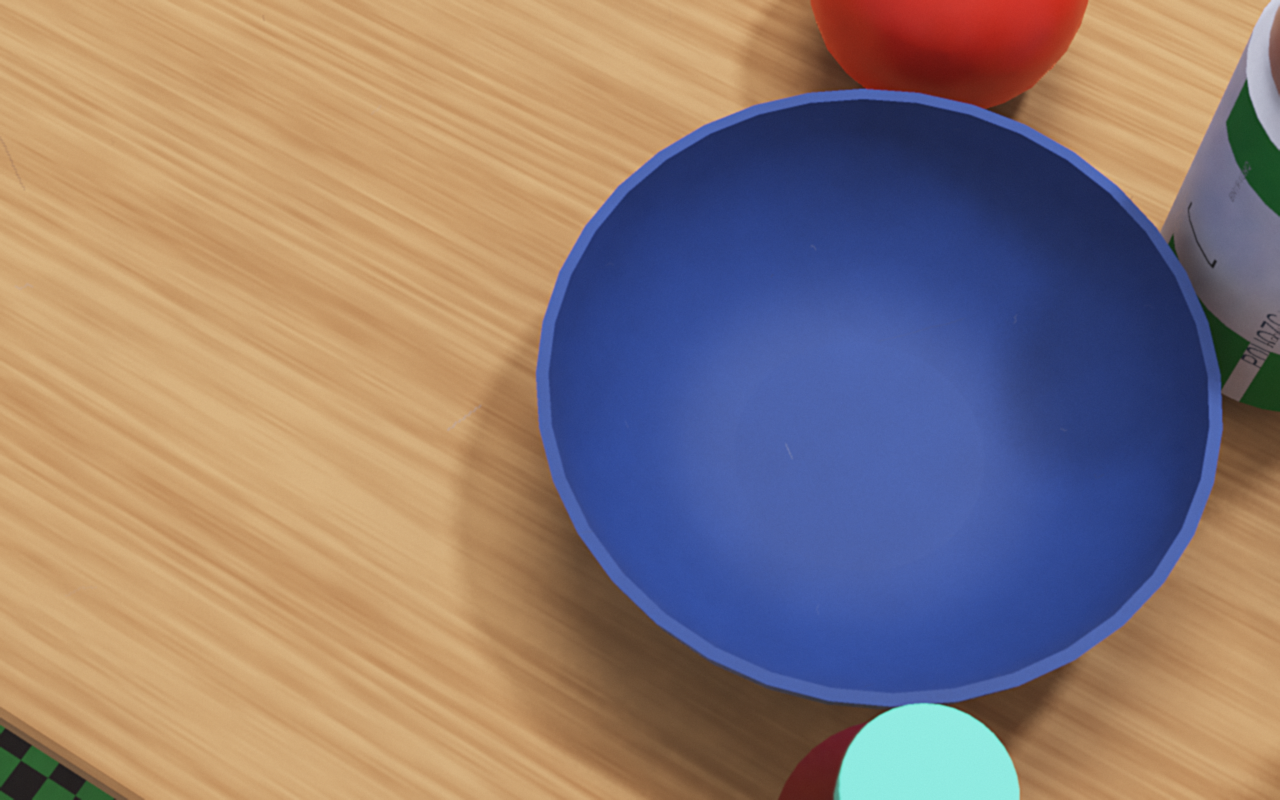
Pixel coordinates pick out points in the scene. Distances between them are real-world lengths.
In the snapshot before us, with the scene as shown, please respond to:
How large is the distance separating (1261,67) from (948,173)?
0.315ft

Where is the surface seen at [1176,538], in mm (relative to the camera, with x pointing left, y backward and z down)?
(-122, -435, 31)

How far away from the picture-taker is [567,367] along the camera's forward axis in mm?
469

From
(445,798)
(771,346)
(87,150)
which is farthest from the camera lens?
(87,150)

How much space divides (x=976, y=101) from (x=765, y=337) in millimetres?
85

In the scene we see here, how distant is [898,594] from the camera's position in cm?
47.8

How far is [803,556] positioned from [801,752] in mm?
49

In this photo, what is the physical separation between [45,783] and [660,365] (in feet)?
3.316

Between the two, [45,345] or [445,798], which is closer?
[445,798]

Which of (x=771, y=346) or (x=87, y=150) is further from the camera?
(x=87, y=150)

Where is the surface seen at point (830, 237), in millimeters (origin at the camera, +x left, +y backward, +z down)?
(-51, -510, -43)

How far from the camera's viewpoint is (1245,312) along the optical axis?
1.529 ft

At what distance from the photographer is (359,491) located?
0.497 meters

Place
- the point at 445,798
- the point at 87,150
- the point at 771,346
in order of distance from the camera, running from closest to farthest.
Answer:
the point at 445,798, the point at 771,346, the point at 87,150

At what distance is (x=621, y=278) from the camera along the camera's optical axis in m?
0.488

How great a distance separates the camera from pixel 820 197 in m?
0.506

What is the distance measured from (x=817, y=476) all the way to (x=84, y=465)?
0.191 meters

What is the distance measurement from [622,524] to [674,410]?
1.71 inches

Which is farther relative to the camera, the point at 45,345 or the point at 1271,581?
the point at 45,345

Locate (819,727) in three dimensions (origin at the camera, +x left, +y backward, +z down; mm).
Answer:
(-44, -469, 80)

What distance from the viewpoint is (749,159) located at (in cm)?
49.6

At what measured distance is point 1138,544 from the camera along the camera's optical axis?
1.493 ft

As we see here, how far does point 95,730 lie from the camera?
47.1 centimetres
